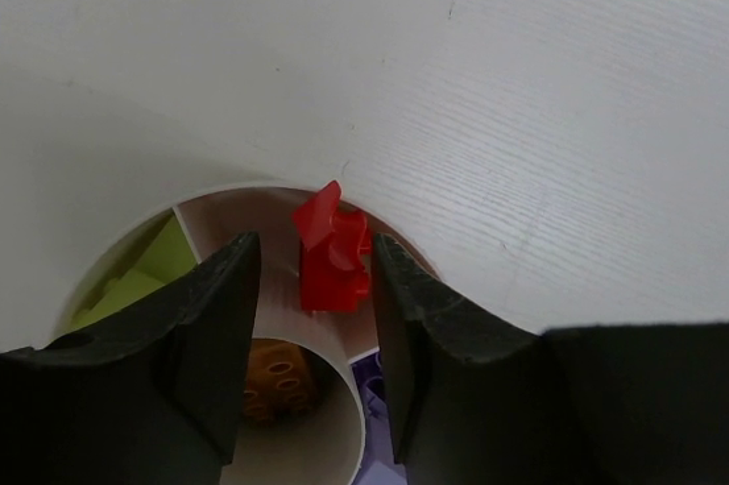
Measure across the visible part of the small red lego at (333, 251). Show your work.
True size ≈ 4.1 cm
Endpoints: (328, 185), (339, 310)
Size in pixels = √((339 - 328)² + (310 - 185)²) = 125 px
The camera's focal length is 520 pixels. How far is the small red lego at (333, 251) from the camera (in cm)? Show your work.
Depth = focal length × true size / size in pixels = 520 × 4.1 / 125 = 17.1 cm
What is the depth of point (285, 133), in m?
0.266
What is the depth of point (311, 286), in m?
0.166
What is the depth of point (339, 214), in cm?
17.1
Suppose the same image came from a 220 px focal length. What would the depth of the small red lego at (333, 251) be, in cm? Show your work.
Depth = focal length × true size / size in pixels = 220 × 4.1 / 125 = 7.2 cm
